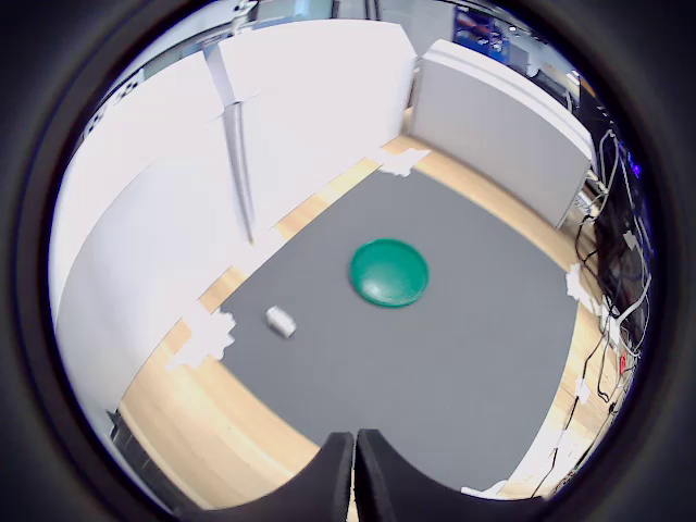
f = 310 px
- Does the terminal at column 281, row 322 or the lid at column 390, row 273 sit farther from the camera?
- the lid
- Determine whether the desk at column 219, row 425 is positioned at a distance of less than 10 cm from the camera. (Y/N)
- N
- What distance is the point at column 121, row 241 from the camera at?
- 15.9 cm
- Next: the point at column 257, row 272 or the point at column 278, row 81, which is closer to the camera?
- the point at column 278, row 81
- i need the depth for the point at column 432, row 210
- 39.8 cm
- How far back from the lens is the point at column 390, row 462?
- 5.3 cm
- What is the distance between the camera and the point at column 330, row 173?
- 40.3 cm
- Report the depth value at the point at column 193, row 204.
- 22.3 cm
